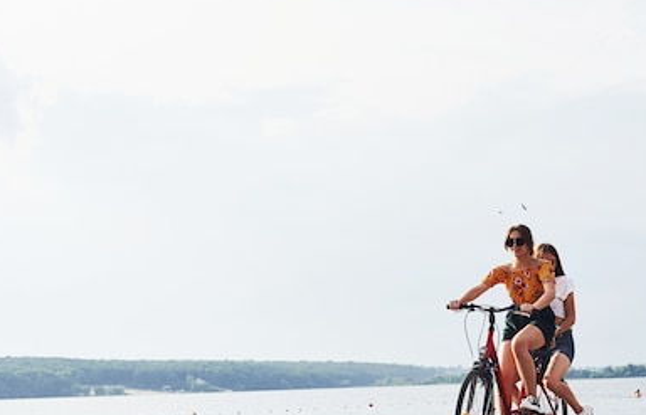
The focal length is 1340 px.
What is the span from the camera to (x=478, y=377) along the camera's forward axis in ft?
42.2

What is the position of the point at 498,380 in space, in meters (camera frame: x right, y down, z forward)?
(1.73, 1.71, 13.11)

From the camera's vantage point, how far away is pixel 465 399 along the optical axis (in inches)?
504

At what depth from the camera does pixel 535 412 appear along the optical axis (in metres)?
13.5

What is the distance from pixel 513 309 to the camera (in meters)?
13.3

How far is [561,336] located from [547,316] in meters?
0.50

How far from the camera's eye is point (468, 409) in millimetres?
12880

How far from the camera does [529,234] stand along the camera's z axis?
526 inches

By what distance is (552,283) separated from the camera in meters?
13.2

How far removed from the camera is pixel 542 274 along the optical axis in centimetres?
1332

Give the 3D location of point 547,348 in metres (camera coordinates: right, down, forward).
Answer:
(2.33, 1.47, 13.88)

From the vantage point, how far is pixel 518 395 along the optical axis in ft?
44.1

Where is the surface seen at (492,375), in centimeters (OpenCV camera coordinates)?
(166, 165, 1305)
